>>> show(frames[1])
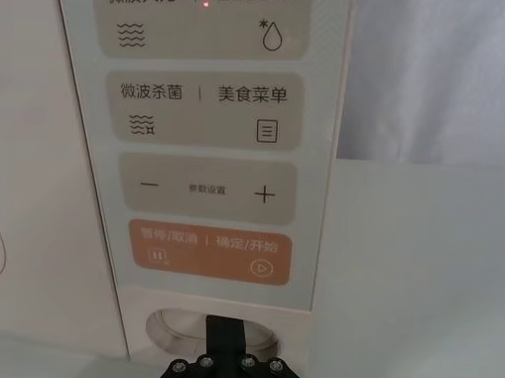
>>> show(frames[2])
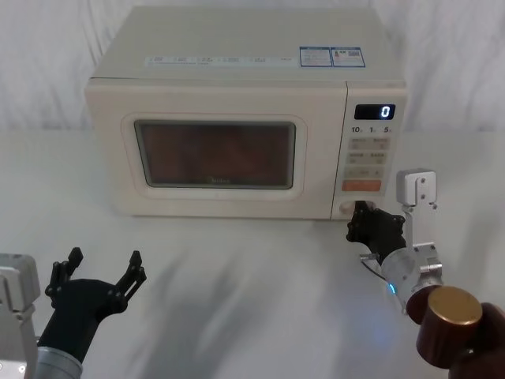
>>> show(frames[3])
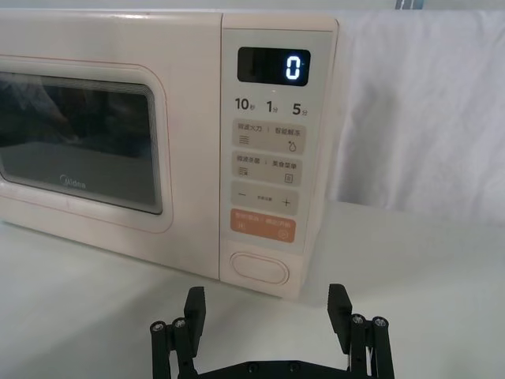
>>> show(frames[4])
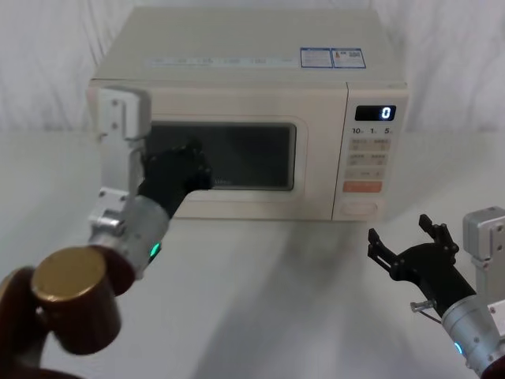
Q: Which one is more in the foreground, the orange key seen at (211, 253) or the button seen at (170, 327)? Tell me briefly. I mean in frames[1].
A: Closer: the orange key
